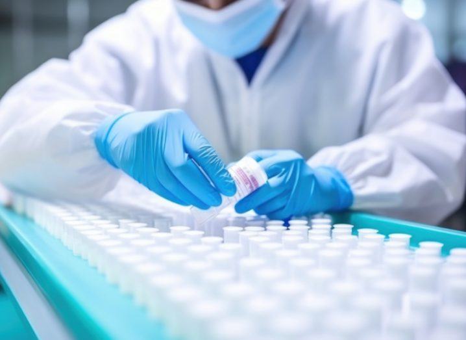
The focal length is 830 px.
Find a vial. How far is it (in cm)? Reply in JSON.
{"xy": [244, 187], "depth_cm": 93.1}
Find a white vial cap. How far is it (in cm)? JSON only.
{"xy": [263, 307], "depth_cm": 62.6}
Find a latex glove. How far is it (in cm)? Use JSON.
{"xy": [166, 156], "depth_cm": 94.5}
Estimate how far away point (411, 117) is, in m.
1.204
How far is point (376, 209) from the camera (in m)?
1.118
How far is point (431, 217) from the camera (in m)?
1.201
